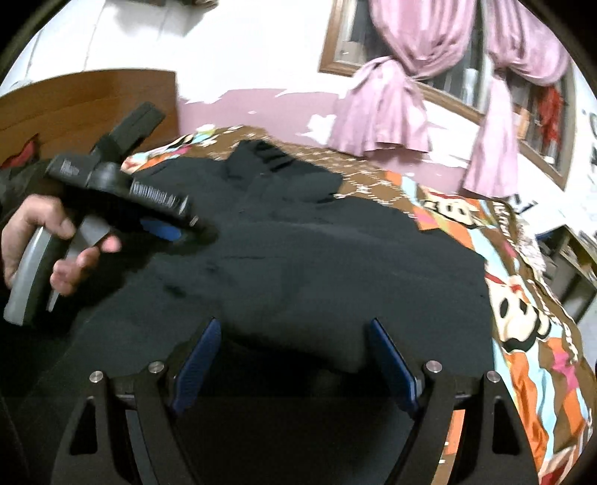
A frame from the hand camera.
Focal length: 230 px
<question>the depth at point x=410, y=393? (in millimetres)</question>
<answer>63</answer>
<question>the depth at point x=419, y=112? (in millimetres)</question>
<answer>767</answer>
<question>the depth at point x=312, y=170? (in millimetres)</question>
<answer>421</answer>
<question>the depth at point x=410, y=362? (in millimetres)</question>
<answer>74</answer>
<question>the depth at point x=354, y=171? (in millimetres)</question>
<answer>545</answer>
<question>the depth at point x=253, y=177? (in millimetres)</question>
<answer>375</answer>
